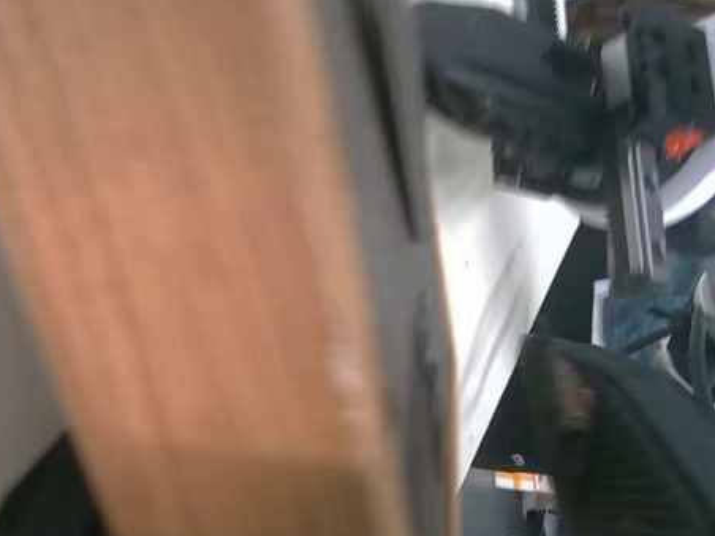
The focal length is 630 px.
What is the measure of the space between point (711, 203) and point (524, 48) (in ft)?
0.30

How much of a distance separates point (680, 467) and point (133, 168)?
0.201ft

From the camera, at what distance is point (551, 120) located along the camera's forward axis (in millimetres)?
168

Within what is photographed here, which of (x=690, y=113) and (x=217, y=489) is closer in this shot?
(x=217, y=489)

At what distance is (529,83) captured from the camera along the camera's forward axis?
0.550ft

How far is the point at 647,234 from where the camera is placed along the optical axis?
0.17 meters

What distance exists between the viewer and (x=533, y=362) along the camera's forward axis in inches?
3.80

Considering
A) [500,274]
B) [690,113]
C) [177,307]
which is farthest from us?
[500,274]

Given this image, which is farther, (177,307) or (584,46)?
(584,46)

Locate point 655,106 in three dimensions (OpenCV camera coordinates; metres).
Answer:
(0.074, -0.040, 0.162)

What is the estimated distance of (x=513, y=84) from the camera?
0.17m

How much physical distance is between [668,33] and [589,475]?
0.14 meters

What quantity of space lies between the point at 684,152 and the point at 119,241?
0.536ft

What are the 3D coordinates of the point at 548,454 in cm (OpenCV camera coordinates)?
(2.6, 2.6, 8.6)

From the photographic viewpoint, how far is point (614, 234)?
0.583 ft

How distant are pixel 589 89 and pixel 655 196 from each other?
3.4 cm

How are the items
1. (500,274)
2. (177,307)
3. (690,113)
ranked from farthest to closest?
(500,274) → (690,113) → (177,307)

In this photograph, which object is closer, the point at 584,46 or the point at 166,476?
the point at 166,476

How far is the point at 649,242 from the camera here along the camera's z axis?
170 mm

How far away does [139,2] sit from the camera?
0.06 meters

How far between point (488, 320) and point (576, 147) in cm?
15.7

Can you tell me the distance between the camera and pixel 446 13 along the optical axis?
16.8 centimetres

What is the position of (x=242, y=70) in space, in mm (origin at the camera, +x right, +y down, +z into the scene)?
(-10, -18, 56)
